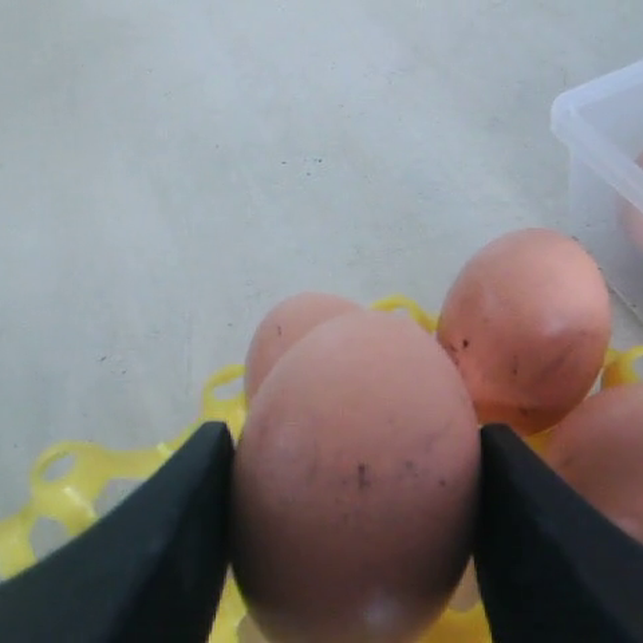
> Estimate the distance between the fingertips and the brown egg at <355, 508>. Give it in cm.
About 3.4cm
